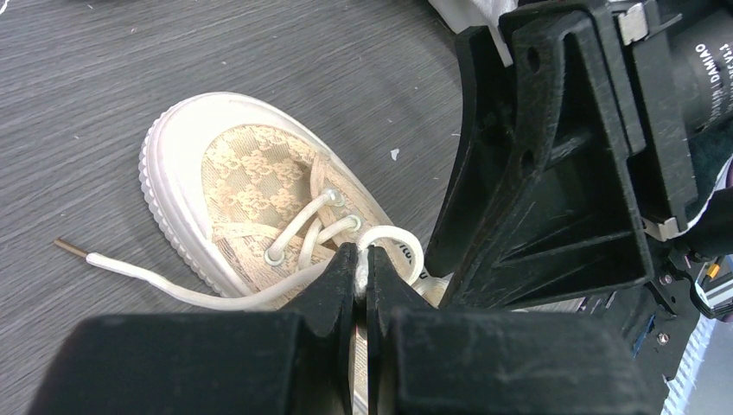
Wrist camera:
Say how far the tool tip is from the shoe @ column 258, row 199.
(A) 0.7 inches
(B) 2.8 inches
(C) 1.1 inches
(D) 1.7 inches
B

